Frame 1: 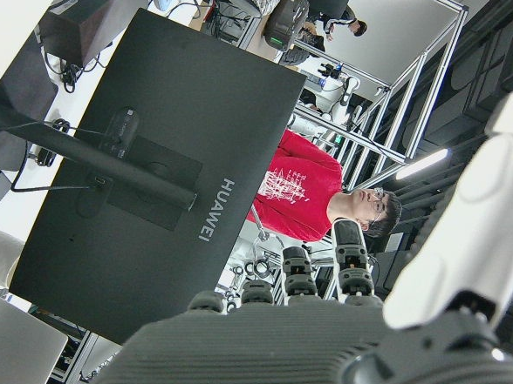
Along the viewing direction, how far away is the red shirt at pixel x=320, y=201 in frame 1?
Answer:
186.1 cm
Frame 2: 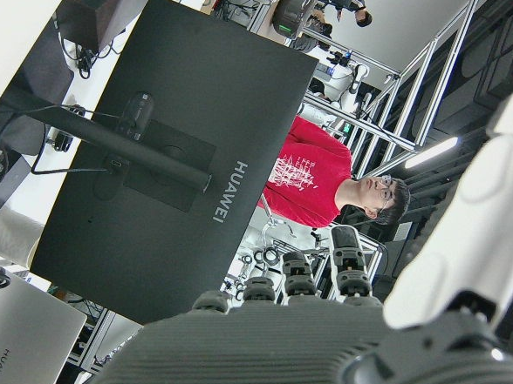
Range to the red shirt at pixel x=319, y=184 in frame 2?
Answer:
186.6 cm
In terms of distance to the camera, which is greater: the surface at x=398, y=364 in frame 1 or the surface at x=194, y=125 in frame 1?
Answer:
The surface at x=194, y=125 in frame 1
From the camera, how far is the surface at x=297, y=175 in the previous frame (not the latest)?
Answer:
185.4 cm
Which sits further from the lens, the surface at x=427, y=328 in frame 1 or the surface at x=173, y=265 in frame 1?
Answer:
The surface at x=173, y=265 in frame 1
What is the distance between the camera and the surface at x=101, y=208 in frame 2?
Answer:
68.2 cm
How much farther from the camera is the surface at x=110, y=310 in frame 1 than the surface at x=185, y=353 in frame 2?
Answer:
56.3 cm
